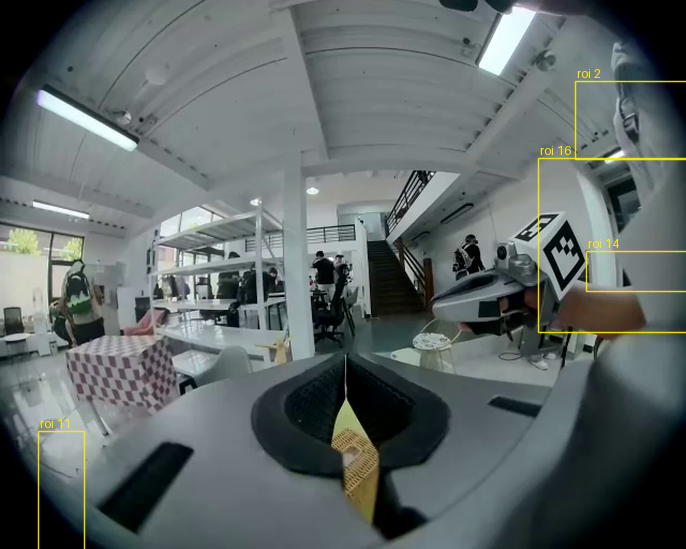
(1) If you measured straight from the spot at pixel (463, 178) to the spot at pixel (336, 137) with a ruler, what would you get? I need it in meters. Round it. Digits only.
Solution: 2.0
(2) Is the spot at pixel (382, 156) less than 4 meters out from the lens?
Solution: Yep
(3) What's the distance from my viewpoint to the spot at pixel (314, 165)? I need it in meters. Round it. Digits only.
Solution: 1.7
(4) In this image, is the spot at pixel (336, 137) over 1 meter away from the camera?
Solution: Yep
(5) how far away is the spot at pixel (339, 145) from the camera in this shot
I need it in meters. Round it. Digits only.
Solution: 1.7
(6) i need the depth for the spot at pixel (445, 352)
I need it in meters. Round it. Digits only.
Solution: 1.6
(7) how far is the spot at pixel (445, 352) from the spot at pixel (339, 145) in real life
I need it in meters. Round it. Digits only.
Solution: 2.8
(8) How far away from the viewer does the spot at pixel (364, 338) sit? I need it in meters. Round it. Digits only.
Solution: 2.3
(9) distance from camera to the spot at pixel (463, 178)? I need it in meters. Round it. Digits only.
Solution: 1.9
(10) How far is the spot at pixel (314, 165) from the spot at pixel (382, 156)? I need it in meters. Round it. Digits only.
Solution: 0.8
